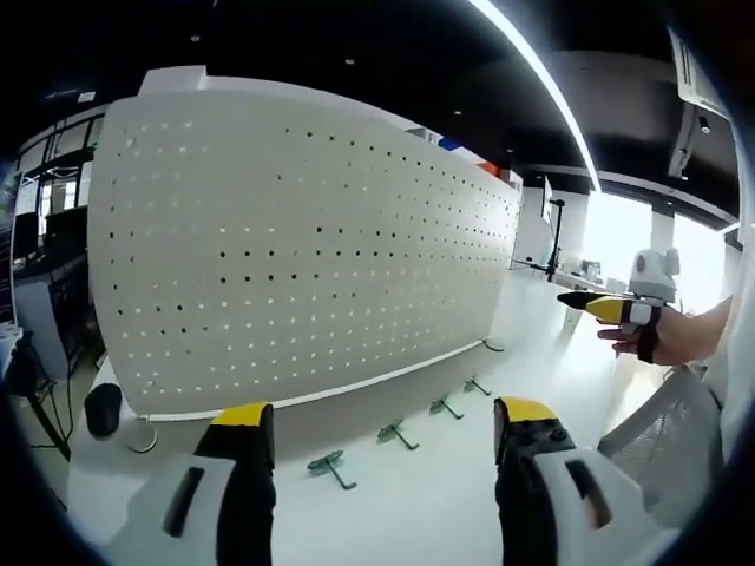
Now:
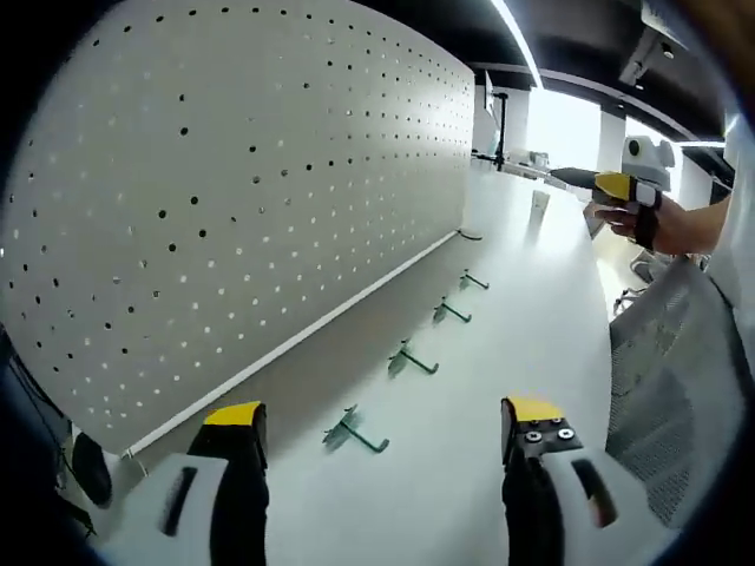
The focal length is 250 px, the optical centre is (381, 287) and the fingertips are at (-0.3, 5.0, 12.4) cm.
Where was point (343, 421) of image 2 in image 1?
[328, 459]
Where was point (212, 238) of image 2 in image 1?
[253, 284]
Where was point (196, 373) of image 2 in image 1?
[231, 389]
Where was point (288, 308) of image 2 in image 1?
[298, 358]
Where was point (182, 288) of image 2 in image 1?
[222, 309]
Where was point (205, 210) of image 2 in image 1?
[253, 262]
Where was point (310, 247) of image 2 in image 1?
[328, 316]
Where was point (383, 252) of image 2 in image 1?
[395, 339]
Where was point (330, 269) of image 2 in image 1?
[342, 339]
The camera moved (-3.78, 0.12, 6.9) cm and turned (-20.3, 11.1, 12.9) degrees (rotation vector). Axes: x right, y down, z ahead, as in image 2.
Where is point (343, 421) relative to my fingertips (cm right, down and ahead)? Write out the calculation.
Same point in image 1: (328, 459)
Lens distortion: too large to triangulate
Estimated depth ≈ 18.4 cm
Right of the camera ≈ -3.1 cm
Down from the camera ≈ 11.1 cm
Offset = (right, down, depth) - fingertips = (-3.1, 11.1, 18.4) - (-0.3, 5.0, 12.4) = (-2.8, 6.1, 6.0) cm
Would the fingertips close on that exact spot? no
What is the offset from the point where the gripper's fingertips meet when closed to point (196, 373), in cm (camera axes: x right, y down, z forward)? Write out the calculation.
Same point in image 1: (231, 389)
Lens distortion: too large to triangulate
Estimated depth ≈ 17.2 cm
Right of the camera ≈ -16.9 cm
Down from the camera ≈ 7.8 cm
Offset = (right, down, depth) - fingertips = (-16.9, 7.8, 17.2) - (-0.3, 5.0, 12.4) = (-16.6, 2.8, 4.8) cm
Would the fingertips close on that exact spot? no
